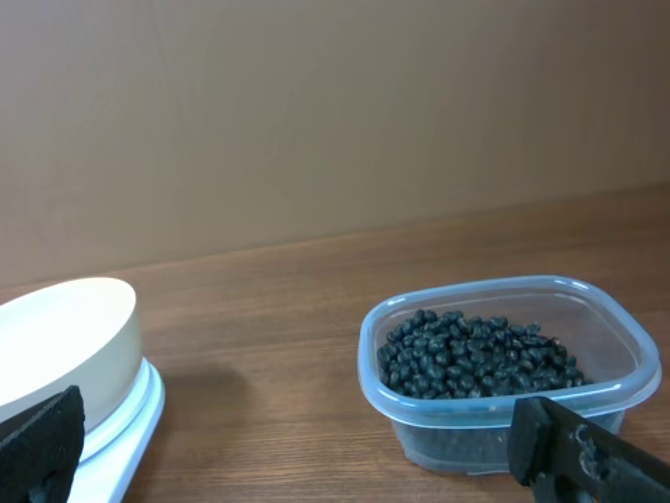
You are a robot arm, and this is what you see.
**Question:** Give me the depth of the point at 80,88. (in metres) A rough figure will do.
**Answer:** approx. 0.56 m

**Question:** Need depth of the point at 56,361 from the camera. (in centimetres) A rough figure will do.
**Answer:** approx. 38 cm

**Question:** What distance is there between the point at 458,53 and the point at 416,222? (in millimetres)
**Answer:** approx. 212 mm

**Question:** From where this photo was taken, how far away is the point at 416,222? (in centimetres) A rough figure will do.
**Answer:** approx. 62 cm

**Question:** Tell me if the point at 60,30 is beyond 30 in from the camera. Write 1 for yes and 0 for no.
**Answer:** 0

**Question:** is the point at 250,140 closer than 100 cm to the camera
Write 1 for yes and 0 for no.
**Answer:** 1

